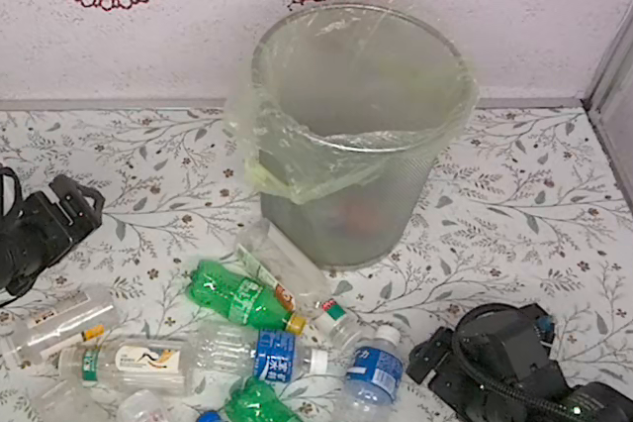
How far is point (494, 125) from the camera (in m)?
1.216
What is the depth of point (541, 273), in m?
1.030
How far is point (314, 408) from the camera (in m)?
0.908
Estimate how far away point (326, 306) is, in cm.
94.3
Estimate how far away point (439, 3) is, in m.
1.139
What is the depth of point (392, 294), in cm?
101.0
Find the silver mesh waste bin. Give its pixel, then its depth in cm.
(352, 130), 81.2 cm
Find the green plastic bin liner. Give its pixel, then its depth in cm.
(307, 125), 82.0 cm
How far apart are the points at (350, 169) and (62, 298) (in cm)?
44.1
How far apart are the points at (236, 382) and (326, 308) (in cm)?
14.8
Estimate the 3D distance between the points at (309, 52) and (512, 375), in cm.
48.4
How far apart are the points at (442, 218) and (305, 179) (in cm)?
33.1
